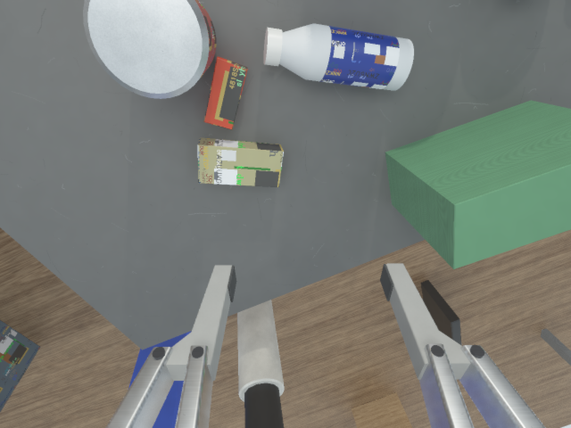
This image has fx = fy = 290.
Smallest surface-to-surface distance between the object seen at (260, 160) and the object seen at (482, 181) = 134 mm
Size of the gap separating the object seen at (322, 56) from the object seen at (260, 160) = 75 mm
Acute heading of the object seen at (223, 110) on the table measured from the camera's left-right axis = 71°
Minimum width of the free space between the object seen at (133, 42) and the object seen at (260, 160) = 59 mm
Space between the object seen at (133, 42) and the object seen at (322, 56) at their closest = 45 mm
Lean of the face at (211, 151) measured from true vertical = 88°
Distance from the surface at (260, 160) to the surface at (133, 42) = 163 mm
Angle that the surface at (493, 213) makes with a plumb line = 90°
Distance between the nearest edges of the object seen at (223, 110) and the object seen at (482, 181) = 189 mm
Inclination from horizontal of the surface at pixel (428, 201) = 90°
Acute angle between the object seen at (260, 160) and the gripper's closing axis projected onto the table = 9°
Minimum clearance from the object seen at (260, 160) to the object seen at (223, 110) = 16 mm
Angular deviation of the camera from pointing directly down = 32°
